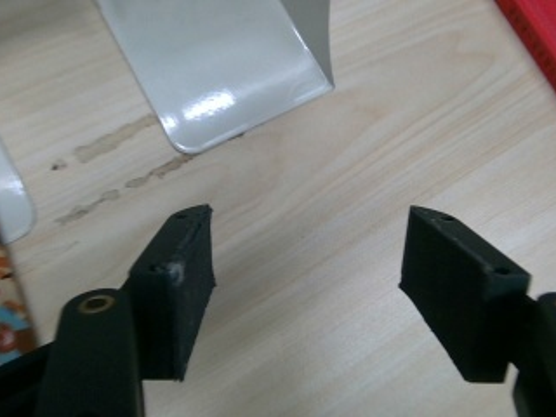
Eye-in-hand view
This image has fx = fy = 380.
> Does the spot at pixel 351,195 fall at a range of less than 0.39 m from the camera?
yes
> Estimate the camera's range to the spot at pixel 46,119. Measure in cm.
17.2 cm, roughly.
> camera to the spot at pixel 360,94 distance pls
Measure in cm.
That's 19.6 cm.
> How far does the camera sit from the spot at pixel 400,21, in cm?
20.9 cm from the camera.
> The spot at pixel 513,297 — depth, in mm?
The depth is 71 mm.
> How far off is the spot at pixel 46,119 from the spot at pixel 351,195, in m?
About 0.148 m, straight-line.
